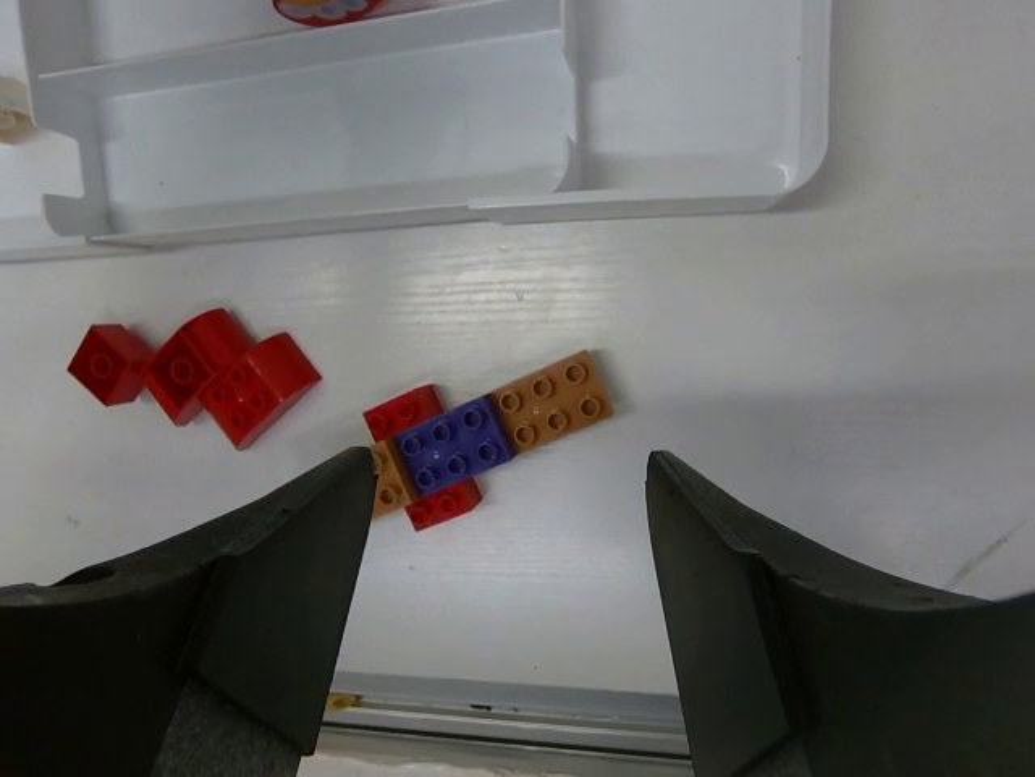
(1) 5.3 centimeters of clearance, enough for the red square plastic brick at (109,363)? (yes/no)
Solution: Yes.
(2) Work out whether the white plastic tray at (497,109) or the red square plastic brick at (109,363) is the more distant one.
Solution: The red square plastic brick.
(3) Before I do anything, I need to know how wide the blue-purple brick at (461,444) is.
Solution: Approx. 3.0 centimeters.
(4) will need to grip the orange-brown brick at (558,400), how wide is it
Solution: Approx. 3.1 centimeters.
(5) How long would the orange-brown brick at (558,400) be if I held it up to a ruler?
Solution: Approx. 4.8 centimeters.
